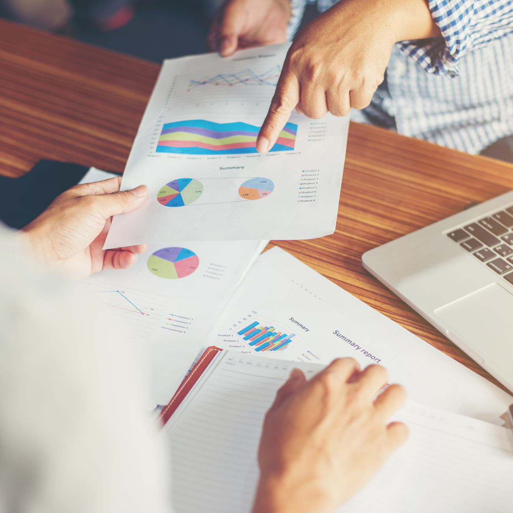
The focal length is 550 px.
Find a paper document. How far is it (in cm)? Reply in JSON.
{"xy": [227, 158], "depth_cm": 52.9}
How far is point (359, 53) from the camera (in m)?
0.514
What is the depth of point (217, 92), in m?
0.588
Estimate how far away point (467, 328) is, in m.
0.466
